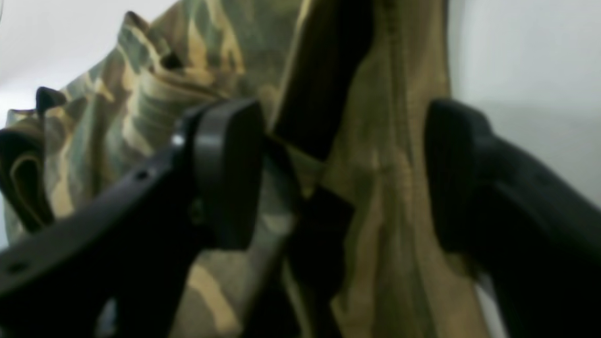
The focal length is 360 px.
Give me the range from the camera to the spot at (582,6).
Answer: roughly 8.7cm
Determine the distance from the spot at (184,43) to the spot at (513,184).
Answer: roughly 15.7cm
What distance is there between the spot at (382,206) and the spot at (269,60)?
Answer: roughly 7.6cm
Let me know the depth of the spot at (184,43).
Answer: roughly 17.5cm
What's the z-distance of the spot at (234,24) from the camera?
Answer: roughly 15.8cm
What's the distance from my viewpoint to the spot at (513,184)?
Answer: roughly 6.8cm
